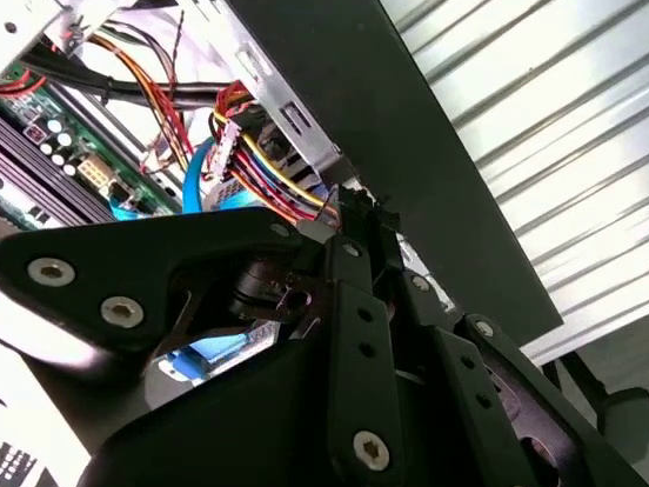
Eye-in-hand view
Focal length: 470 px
In the depth comparison of the spot at pixel (58,435) and the spot at pixel (502,155), the closer one is the spot at pixel (58,435).
In the depth comparison of the spot at pixel (541,308) and the spot at pixel (501,452), the closer one is the spot at pixel (501,452).
In the depth comparison of the spot at pixel (450,375) and the spot at pixel (12,282), the closer one is the spot at pixel (12,282).
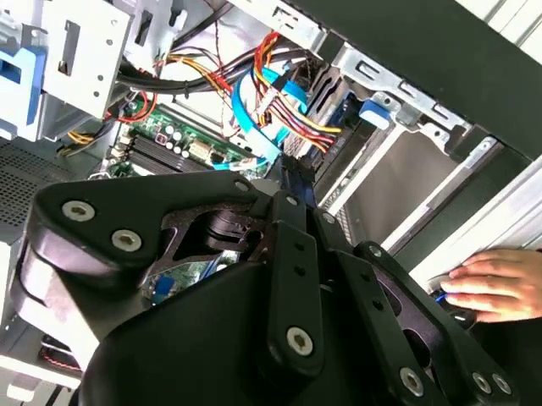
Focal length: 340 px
In the depth comparison of the spot at pixel (403,161) and the spot at pixel (290,289), the closer one is the spot at pixel (290,289).
In the depth comparison of the spot at pixel (137,159) and the spot at pixel (461,183), the closer one is the spot at pixel (461,183).
In the depth comparison of the spot at pixel (538,210) and the spot at pixel (367,96), the closer one is the spot at pixel (367,96).
